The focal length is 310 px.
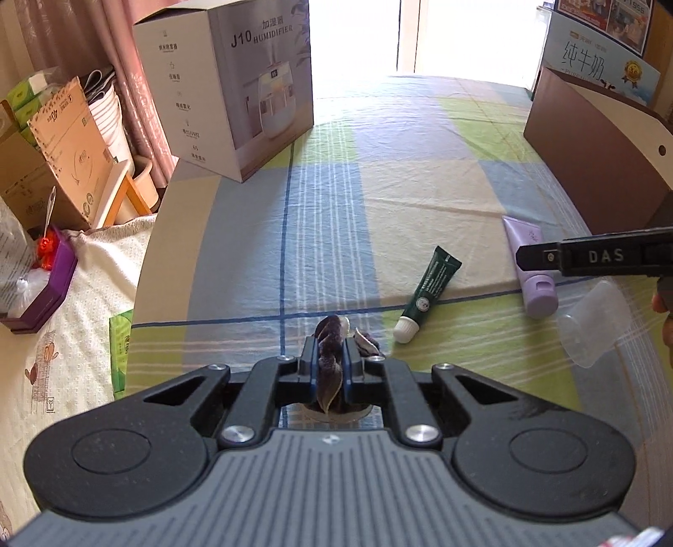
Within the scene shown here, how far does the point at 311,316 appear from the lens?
0.733 ft

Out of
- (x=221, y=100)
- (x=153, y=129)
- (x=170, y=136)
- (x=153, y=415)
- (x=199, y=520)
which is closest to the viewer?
(x=199, y=520)

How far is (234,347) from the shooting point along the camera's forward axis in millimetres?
210

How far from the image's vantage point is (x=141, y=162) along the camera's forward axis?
4.067ft

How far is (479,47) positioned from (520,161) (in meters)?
1.505

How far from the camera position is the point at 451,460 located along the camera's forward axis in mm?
51

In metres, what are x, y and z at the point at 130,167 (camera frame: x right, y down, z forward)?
(-0.912, -0.458, 1.168)

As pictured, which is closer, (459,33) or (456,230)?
(456,230)

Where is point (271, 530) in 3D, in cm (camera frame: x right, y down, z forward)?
(-0.9, 4.0, 3.5)

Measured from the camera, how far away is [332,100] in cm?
41.5

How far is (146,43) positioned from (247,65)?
0.119 meters

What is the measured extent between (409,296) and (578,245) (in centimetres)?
12.9

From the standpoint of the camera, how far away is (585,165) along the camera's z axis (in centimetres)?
25.5

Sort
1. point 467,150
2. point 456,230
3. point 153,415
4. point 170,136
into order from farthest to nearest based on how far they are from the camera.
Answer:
point 467,150, point 170,136, point 456,230, point 153,415

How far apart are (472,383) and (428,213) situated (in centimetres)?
21.9

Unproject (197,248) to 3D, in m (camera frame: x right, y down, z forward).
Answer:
(-0.118, -0.017, 0.260)

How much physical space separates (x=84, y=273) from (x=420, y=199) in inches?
29.65

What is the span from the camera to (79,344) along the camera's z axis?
19.16 inches

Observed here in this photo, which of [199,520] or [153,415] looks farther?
[153,415]

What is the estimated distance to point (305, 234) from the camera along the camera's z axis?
0.267m

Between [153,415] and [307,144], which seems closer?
[153,415]

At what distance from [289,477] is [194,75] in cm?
29.1

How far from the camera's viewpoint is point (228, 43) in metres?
0.196
